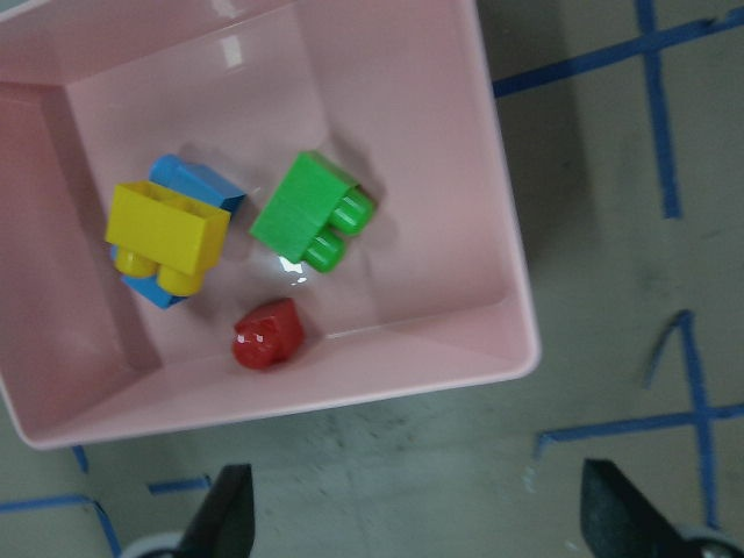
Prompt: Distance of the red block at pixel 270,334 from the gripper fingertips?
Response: About 21.8 cm.

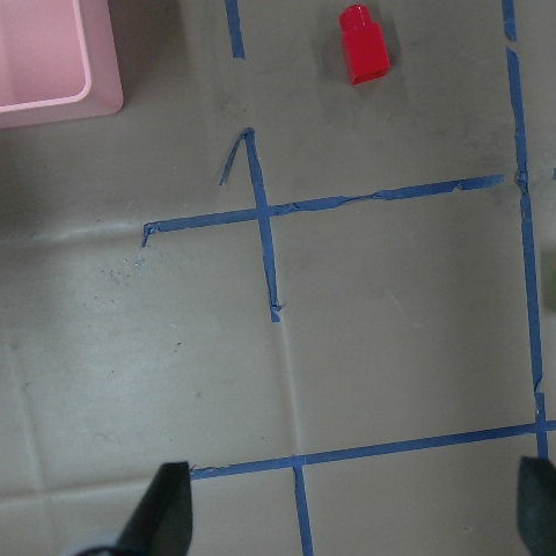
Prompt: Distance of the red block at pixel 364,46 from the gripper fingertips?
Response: About 37.6 cm.

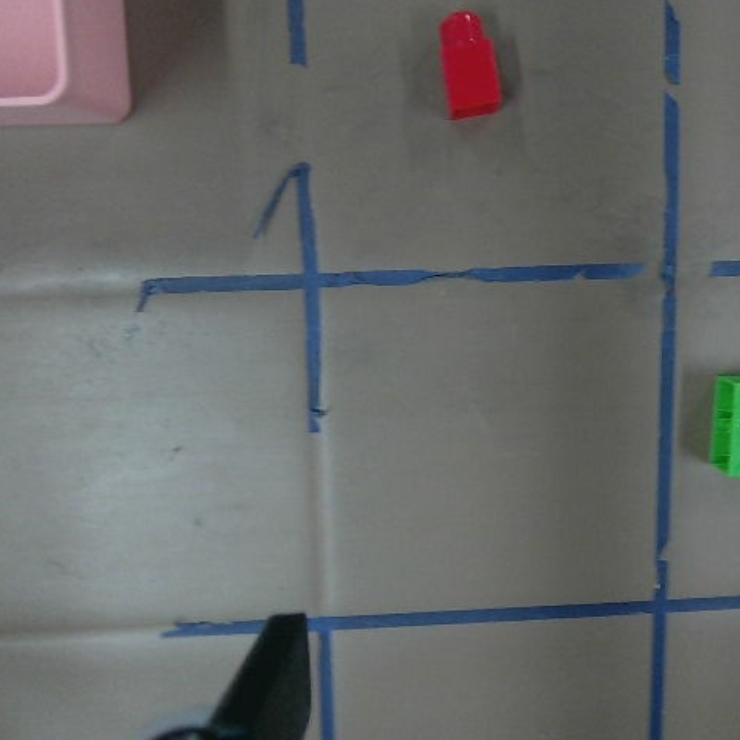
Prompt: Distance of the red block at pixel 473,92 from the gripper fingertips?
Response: About 35.3 cm.

